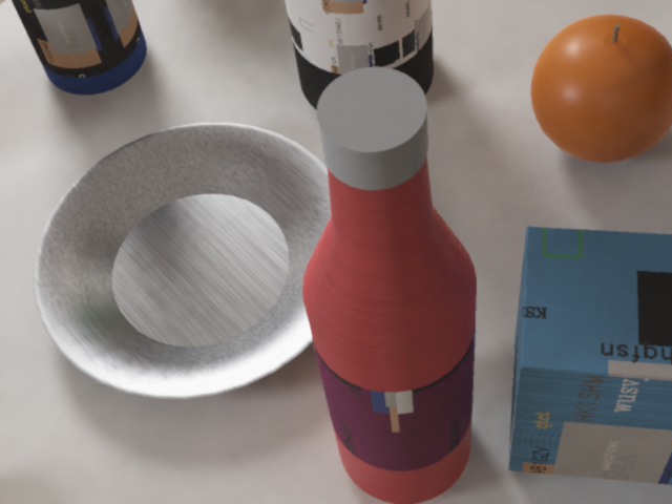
How far is the plate at x=184, y=260 located from the bottle at x=390, y=295? Roughly is fine.
about 23cm
How far is point x=445, y=274 located from point x=480, y=44? Roughly is fine.
about 30cm
How far is point x=621, y=0 located from point x=208, y=440? Roughly is fine.
about 34cm
How far is point x=100, y=255 located from point x=281, y=250? Roughly is fine.
about 9cm
The bottle at x=390, y=295 — depth? Roughly is fine.
about 33cm
how far away is point x=208, y=440 from the camera in this shot
Roughly is fine.
about 49cm
What's the camera's distance to the plate at x=184, y=260? Roughly is fine.
about 54cm
depth from camera for point x=76, y=238
Roughly is fine.
about 54cm
